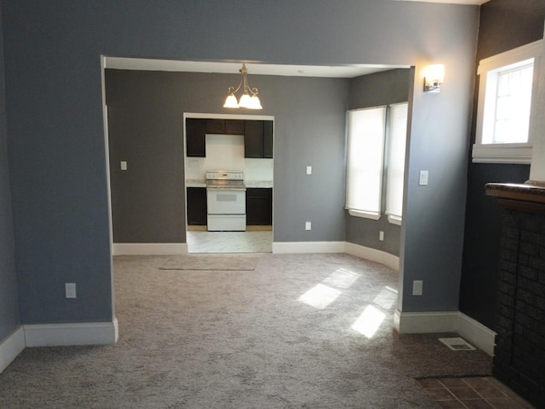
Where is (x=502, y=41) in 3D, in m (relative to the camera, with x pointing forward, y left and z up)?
(2.92, -1.73, 1.23)

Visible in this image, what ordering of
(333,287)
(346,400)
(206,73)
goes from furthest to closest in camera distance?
(206,73)
(333,287)
(346,400)

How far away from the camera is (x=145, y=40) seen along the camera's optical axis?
289cm

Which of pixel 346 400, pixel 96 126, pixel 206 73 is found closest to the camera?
pixel 346 400

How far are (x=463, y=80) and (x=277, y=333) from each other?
8.66 feet

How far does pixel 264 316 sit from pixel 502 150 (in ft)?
8.03

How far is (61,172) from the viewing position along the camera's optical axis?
2930mm

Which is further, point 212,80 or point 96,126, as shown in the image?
point 212,80

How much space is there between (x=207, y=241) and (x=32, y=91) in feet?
14.2

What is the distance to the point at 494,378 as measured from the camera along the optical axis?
266 centimetres

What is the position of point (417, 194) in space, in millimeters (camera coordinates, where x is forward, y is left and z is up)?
(3272, -1224, 81)

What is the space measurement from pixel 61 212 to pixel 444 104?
3.20m

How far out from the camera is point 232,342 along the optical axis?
10.3ft

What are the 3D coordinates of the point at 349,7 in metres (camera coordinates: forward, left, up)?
(3.03, -0.60, 1.55)

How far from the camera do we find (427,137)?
10.6 feet

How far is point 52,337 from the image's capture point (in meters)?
3.03

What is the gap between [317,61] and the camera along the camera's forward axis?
10.1 ft

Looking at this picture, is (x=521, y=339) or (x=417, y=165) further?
(x=417, y=165)

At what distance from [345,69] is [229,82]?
1.73m

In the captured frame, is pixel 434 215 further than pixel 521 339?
Yes

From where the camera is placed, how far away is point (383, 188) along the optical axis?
17.8ft

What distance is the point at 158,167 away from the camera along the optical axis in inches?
229

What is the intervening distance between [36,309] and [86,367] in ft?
2.24
